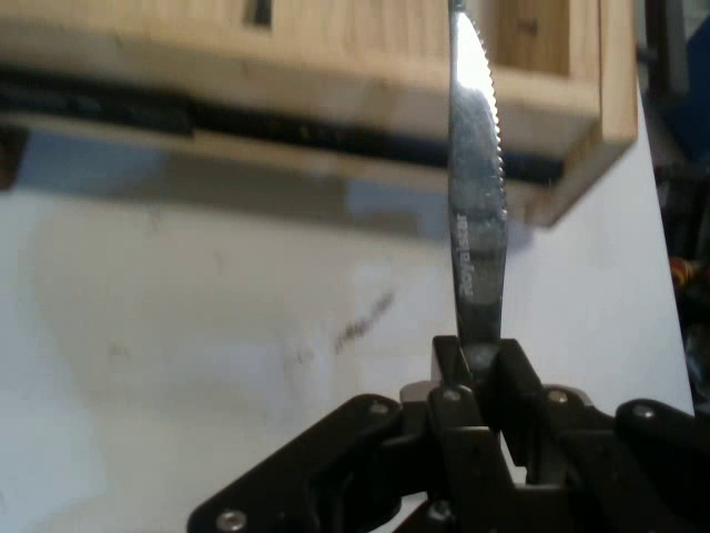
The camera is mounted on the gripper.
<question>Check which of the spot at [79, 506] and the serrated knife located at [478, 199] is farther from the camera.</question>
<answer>The spot at [79, 506].</answer>
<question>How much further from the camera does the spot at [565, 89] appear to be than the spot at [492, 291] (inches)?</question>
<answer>About 4.5 in.</answer>
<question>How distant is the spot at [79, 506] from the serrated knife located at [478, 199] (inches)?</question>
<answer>About 10.3 in.</answer>
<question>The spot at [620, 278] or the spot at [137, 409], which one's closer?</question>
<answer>The spot at [137, 409].</answer>
